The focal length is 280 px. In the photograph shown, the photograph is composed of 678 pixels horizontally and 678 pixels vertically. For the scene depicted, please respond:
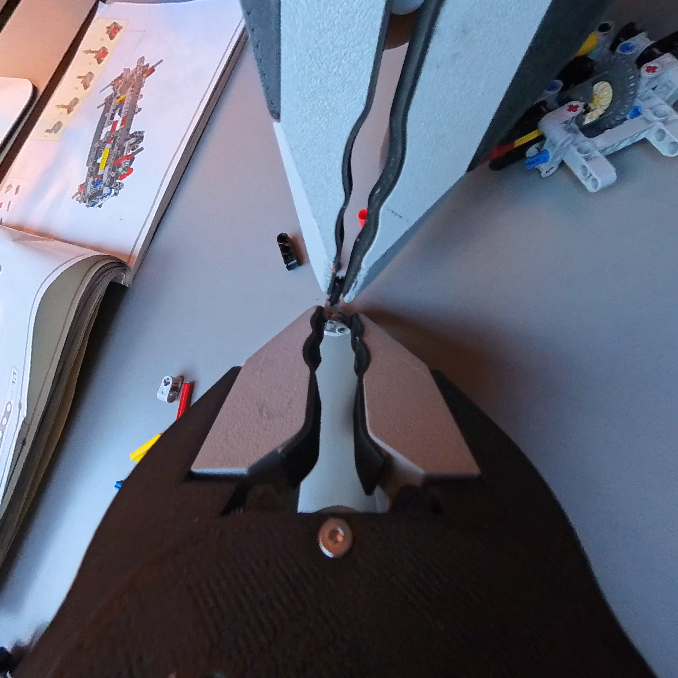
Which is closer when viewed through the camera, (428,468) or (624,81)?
(428,468)

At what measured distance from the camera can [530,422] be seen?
0.412ft

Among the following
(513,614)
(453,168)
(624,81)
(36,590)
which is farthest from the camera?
(36,590)

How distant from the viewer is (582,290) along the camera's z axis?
0.435ft

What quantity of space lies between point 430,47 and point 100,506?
0.25 m

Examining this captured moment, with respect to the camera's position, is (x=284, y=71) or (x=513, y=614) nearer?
(x=513, y=614)

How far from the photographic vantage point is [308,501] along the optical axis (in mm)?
140

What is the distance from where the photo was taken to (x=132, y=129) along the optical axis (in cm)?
23.7

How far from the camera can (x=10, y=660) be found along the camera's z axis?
15.0 cm

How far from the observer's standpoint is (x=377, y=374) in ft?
0.30

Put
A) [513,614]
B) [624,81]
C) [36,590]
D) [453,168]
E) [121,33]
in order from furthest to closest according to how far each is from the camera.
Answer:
[121,33] > [36,590] > [624,81] > [453,168] > [513,614]

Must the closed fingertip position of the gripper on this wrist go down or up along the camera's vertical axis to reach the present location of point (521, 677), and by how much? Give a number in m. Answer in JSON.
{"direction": "down", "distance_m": 0.059}

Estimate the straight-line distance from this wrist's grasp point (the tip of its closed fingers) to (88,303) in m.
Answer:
0.16

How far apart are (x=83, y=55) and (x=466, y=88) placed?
41.6 centimetres

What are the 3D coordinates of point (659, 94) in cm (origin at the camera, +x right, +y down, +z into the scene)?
(14.4, -11.0, 12.8)

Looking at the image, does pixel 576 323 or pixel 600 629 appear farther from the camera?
pixel 576 323

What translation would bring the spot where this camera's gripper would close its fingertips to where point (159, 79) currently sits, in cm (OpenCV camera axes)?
(-15.5, -20.9, 9.4)

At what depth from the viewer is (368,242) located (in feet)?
0.34

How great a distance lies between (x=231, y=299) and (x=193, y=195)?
0.311 ft

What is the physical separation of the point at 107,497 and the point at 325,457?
0.442 ft

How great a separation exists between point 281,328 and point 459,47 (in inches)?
5.21

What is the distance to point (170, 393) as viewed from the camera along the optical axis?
0.547 feet

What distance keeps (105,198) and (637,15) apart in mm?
362

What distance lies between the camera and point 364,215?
0.533 ft

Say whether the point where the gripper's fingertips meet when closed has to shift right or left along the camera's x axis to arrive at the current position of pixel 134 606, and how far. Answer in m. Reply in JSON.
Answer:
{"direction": "left", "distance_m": 0.030}

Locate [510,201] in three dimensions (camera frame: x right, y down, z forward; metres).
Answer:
(0.091, -0.073, 0.151)

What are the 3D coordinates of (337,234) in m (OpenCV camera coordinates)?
(0.000, -0.038, 0.103)
